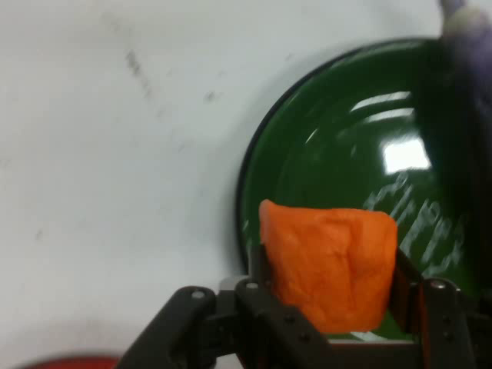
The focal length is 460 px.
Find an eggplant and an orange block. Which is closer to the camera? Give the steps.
Eggplant: at (479, 65), depth ≈ 26.0 cm
Orange block: at (330, 265), depth ≈ 15.5 cm
Compare the depths: 15.5 < 26.0
Answer: orange block
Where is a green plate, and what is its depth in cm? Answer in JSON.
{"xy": [323, 147], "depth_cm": 30.4}
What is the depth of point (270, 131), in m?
0.288
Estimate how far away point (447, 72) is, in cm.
28.9
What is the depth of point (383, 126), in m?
0.308
